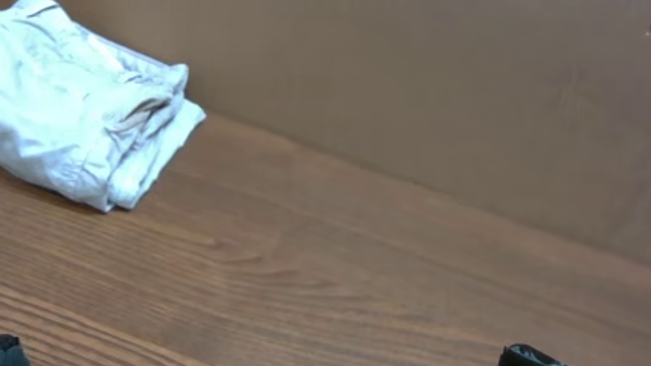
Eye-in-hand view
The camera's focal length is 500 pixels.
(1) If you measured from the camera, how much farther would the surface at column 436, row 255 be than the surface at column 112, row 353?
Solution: About 231 millimeters.
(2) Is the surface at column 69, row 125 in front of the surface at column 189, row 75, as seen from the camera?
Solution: Yes.
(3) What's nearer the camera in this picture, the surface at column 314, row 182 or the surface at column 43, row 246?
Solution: The surface at column 43, row 246.
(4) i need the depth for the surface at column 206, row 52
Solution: About 604 millimeters.
